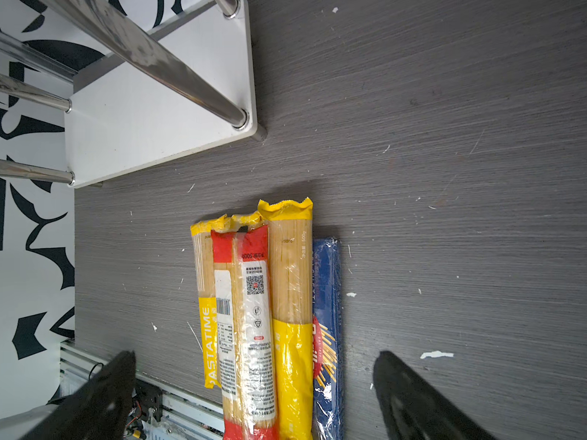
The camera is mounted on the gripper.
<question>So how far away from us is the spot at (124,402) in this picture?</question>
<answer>0.078 meters</answer>
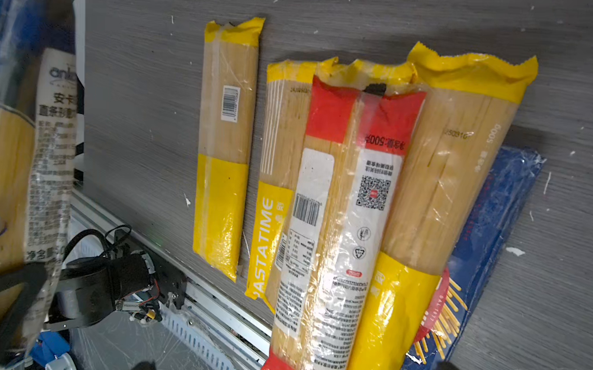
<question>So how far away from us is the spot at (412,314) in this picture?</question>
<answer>0.240 meters</answer>
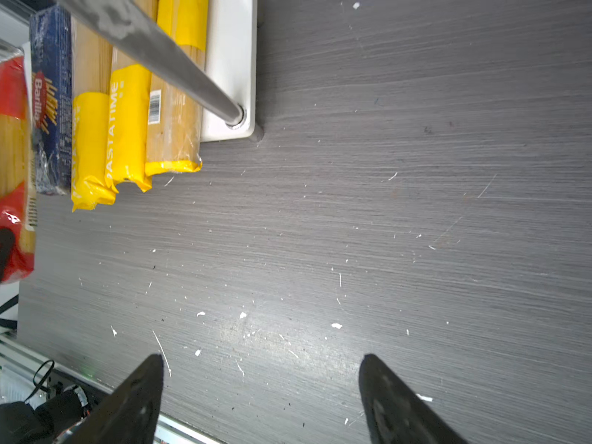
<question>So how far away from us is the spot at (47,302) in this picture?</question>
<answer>0.502 meters</answer>
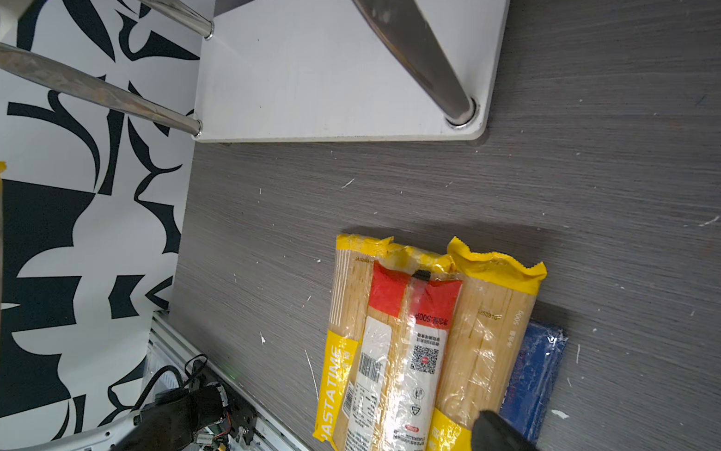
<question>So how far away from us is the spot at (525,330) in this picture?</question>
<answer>0.290 meters</answer>
